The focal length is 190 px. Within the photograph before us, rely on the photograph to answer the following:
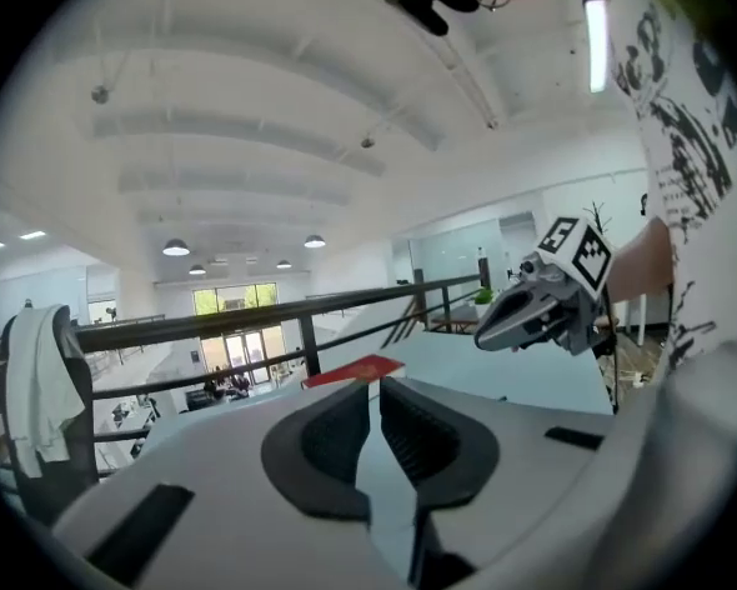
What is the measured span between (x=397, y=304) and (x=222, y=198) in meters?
4.951

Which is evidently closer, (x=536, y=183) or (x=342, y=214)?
(x=536, y=183)

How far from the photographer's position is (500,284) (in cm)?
429.6

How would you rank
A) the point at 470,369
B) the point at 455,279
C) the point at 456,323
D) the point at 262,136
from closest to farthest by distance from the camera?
the point at 470,369 < the point at 456,323 < the point at 455,279 < the point at 262,136

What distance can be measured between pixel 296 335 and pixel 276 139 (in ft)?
15.819

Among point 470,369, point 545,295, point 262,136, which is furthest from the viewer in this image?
point 262,136

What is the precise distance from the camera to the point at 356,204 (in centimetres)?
539.2

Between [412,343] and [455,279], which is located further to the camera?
[455,279]

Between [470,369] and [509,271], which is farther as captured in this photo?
[509,271]

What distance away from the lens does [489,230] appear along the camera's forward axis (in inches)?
168.46

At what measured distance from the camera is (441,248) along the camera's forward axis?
17.063 ft

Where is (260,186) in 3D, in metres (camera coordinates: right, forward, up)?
(-2.628, 3.830, 2.594)

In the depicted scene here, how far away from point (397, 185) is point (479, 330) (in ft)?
16.345

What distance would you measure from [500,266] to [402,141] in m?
3.822

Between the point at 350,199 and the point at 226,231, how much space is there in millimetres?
3918

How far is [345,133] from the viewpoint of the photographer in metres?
2.925

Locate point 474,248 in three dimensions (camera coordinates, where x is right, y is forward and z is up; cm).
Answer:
(284.9, 459.0, 126.1)

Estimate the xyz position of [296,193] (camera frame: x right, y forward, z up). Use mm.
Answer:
(-1918, 4466, 2690)

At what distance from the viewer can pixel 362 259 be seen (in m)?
5.494

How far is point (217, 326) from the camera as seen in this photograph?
616 mm

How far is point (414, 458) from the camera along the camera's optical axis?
0.242 ft

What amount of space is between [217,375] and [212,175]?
4.666 metres

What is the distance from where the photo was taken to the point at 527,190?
2.344 metres
